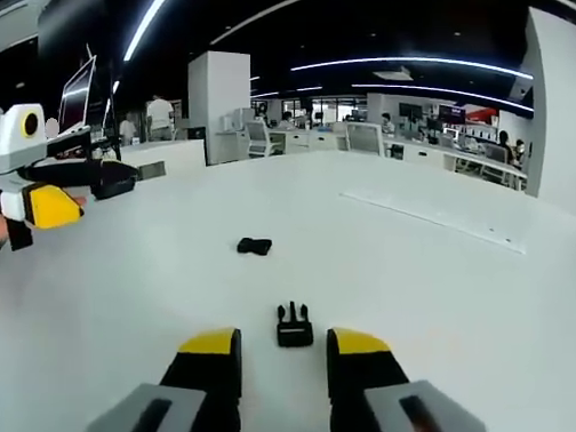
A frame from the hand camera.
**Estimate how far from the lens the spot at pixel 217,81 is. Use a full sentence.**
The camera sees the spot at pixel 217,81 at a depth of 458 cm.

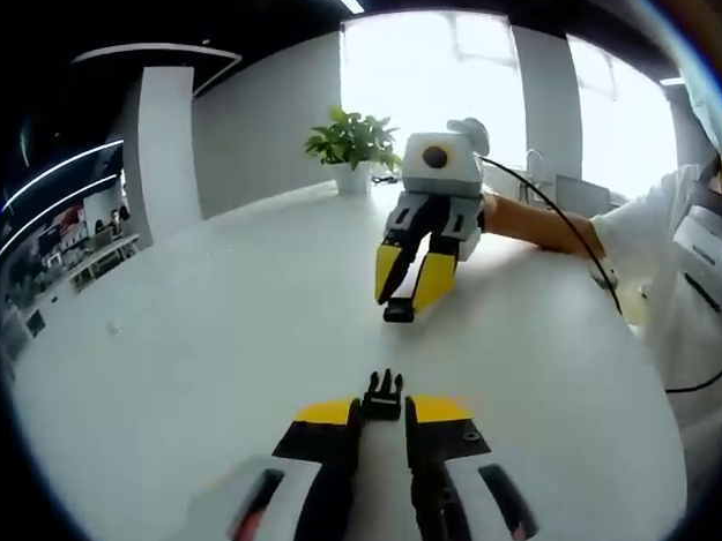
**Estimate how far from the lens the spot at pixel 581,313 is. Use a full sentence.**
The camera sees the spot at pixel 581,313 at a depth of 17 cm.

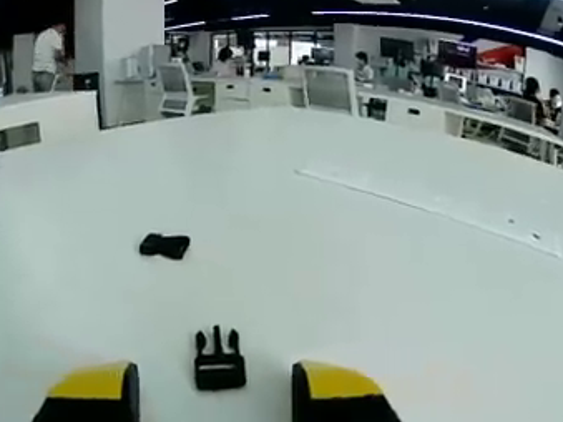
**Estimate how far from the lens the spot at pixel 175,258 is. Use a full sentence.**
The camera sees the spot at pixel 175,258 at a depth of 20 cm.

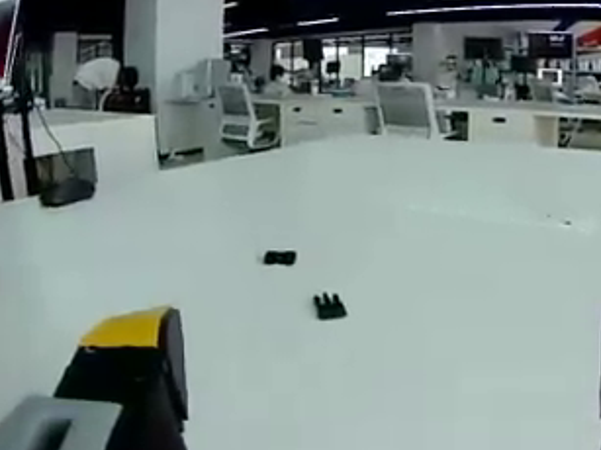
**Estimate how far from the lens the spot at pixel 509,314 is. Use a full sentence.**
The camera sees the spot at pixel 509,314 at a depth of 27 cm.

